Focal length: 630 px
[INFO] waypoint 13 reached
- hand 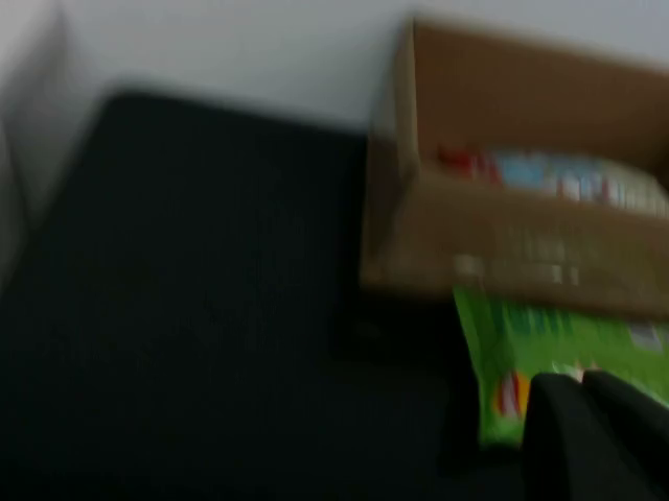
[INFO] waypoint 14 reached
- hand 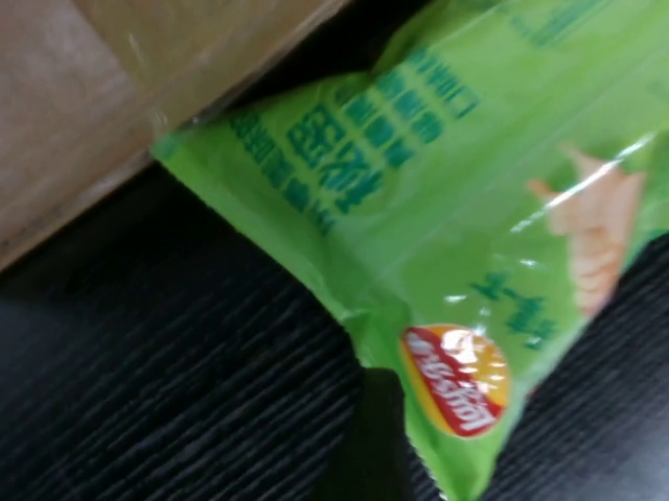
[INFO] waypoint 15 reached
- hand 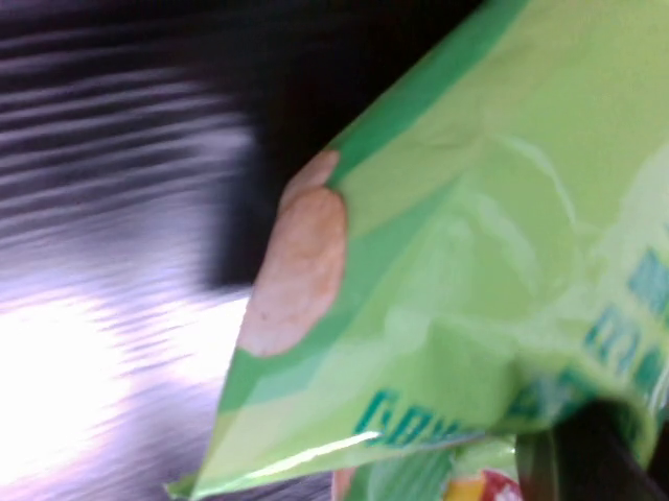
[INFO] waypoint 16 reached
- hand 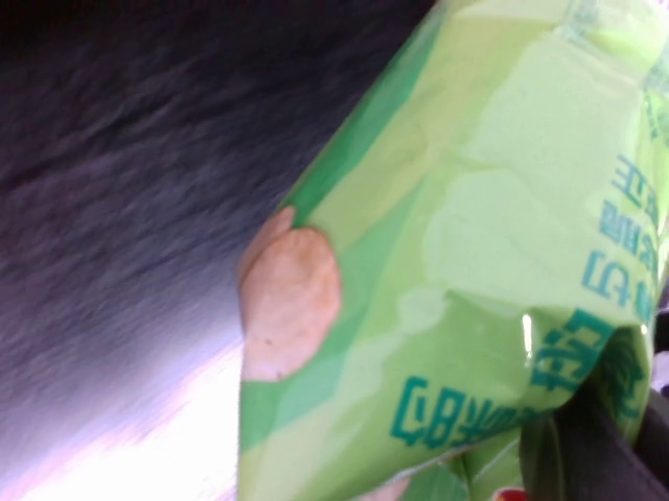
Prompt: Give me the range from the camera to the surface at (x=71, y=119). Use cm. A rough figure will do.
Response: The depth is 24 cm.

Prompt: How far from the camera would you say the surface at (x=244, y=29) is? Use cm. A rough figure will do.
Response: Roughly 28 cm.

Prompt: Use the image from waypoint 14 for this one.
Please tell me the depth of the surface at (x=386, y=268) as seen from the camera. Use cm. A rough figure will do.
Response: About 16 cm from the camera.

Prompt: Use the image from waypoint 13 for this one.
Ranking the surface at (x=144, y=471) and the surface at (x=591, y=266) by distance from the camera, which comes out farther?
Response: The surface at (x=591, y=266) lies farther out.

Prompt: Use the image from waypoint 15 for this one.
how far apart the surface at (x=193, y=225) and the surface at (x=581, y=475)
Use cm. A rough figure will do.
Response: approx 8 cm

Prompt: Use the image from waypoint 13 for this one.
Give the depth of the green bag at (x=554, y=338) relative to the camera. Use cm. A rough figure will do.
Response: 48 cm or so.

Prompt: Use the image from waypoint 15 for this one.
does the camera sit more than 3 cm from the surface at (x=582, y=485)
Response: Yes

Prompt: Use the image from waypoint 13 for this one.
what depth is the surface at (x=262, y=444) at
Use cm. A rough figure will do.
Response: Maybe 42 cm.

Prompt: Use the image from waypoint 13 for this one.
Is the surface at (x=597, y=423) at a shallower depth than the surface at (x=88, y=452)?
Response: Yes

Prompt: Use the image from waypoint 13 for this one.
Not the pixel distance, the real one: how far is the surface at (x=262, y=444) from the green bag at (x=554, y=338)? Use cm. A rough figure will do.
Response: Around 23 cm.

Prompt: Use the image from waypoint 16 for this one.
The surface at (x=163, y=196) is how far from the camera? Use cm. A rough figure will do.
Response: Roughly 27 cm.

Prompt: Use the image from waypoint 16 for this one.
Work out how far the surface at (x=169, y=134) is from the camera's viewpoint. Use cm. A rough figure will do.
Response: Its depth is about 27 cm.

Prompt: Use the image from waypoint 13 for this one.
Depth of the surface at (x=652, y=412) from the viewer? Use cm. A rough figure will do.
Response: Its depth is about 9 cm.

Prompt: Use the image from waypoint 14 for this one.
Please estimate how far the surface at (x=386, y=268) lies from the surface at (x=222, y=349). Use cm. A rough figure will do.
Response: Somewhere around 7 cm.

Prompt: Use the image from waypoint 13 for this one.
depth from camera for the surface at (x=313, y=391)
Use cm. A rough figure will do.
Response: Maybe 45 cm.

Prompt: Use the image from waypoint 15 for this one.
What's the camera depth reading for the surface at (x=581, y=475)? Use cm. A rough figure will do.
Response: About 8 cm.

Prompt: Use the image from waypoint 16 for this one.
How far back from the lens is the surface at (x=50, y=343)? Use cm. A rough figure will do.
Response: Roughly 24 cm from the viewpoint.

